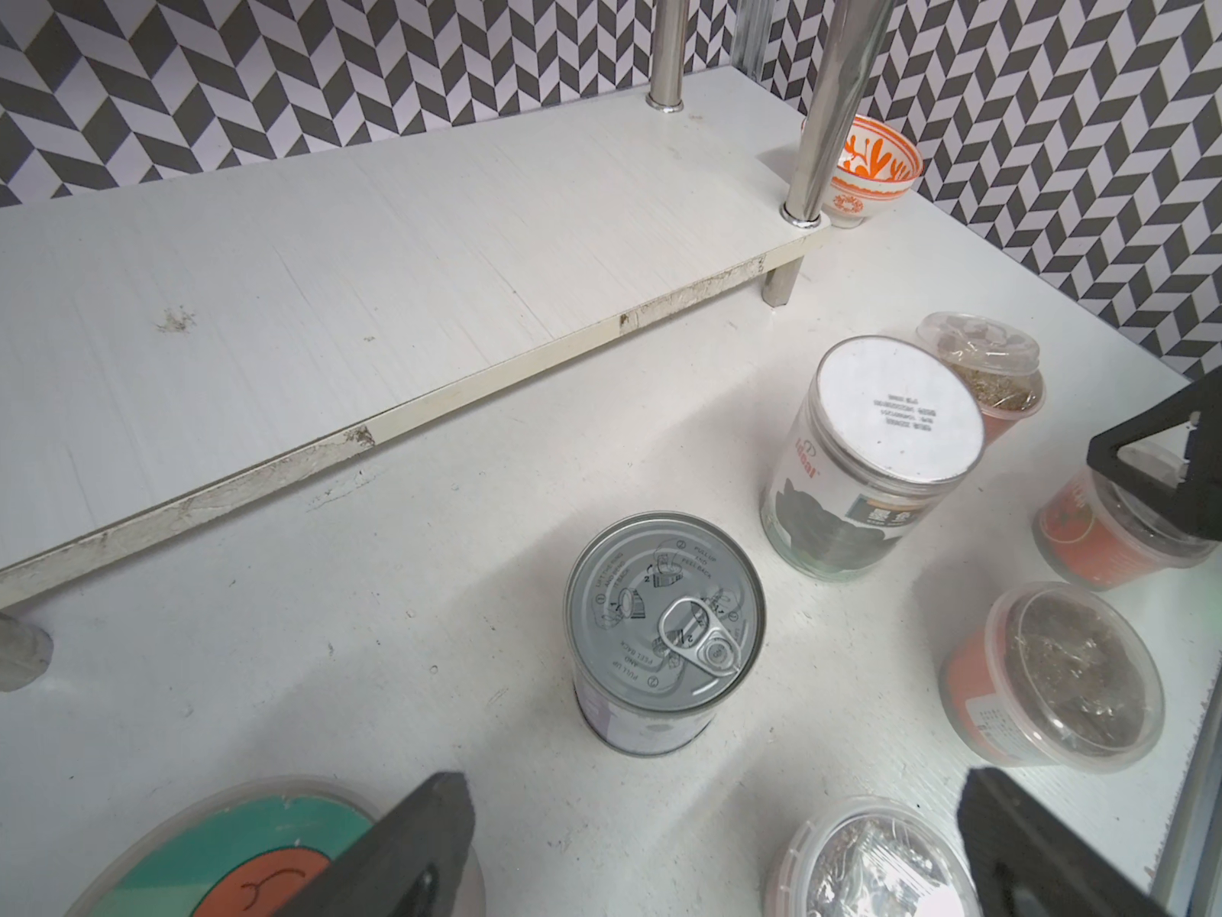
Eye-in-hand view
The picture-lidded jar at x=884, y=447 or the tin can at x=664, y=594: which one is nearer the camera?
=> Of the tin can at x=664, y=594 and the picture-lidded jar at x=884, y=447, the one nearer the lens is the tin can.
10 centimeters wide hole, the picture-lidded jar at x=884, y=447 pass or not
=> Yes
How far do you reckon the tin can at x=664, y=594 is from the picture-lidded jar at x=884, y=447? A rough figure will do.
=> Taking depth into account, the tin can at x=664, y=594 and the picture-lidded jar at x=884, y=447 are 11 centimeters apart.
